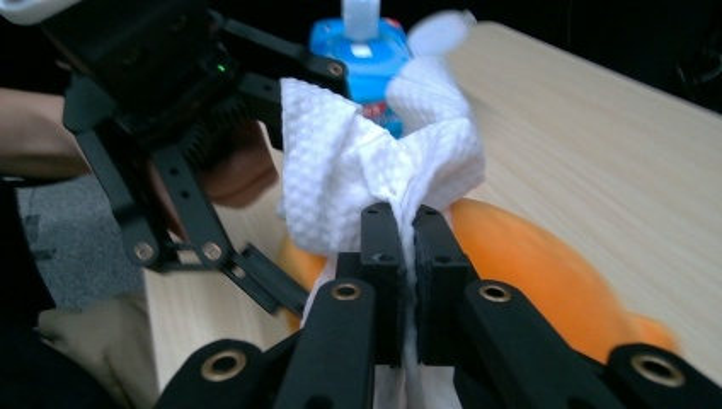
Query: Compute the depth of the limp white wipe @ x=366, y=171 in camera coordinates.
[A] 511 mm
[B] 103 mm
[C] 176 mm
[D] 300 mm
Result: [B] 103 mm
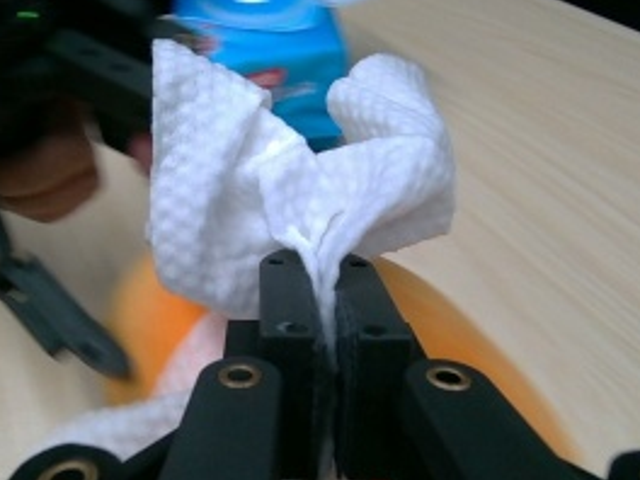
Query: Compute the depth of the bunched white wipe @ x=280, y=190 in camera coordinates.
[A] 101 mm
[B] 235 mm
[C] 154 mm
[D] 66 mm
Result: [A] 101 mm
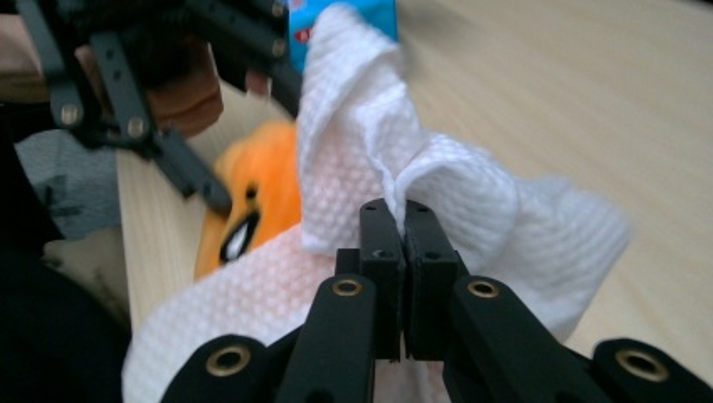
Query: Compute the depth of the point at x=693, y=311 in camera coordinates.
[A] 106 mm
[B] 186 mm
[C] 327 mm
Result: [B] 186 mm
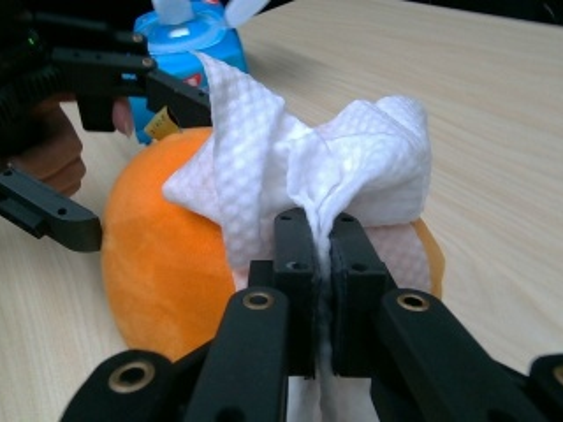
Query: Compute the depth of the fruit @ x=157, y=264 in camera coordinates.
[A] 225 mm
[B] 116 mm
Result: [B] 116 mm
